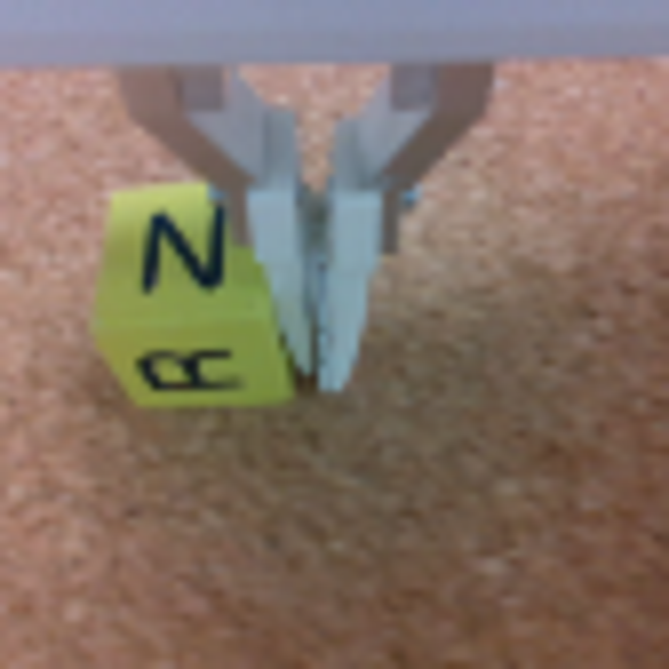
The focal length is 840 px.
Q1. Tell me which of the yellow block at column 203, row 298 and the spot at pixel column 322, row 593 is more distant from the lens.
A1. the yellow block at column 203, row 298

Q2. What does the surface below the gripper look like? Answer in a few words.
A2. Brown, speckled and cork-like

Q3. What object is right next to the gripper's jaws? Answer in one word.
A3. Block

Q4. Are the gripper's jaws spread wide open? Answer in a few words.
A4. No, they are nearly closed.

